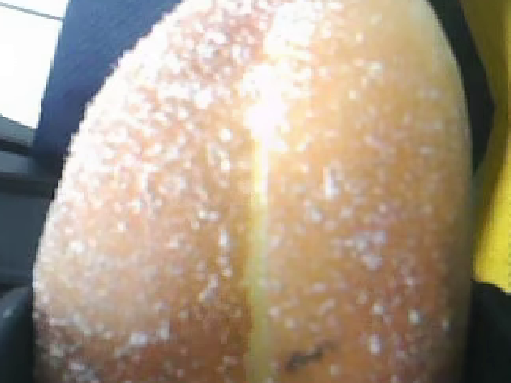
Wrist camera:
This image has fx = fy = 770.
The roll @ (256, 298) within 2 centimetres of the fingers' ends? No.
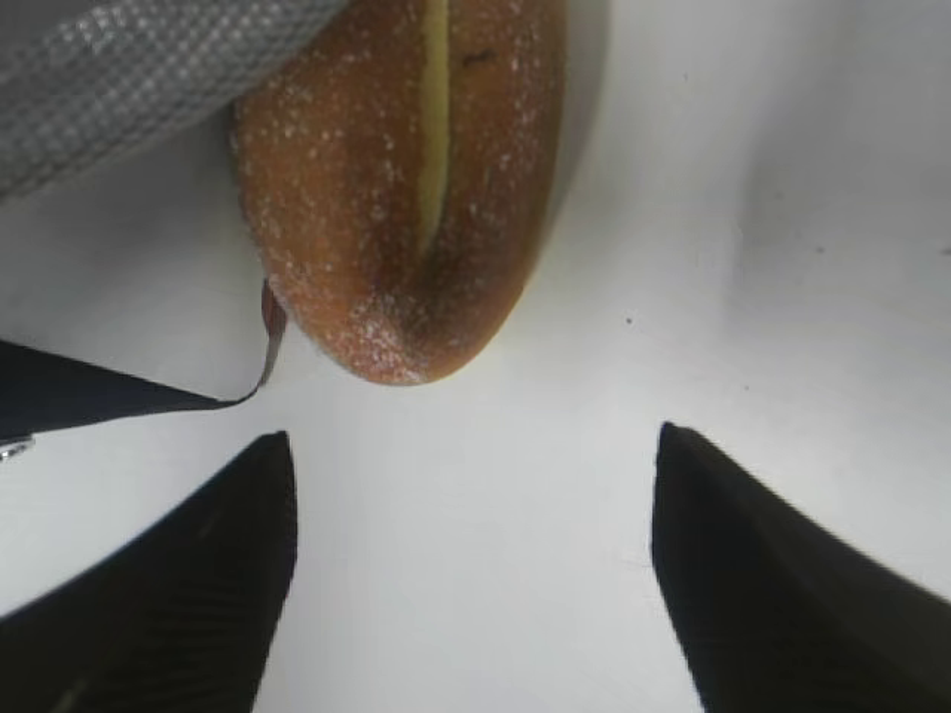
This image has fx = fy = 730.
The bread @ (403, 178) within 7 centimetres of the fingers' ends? Yes.
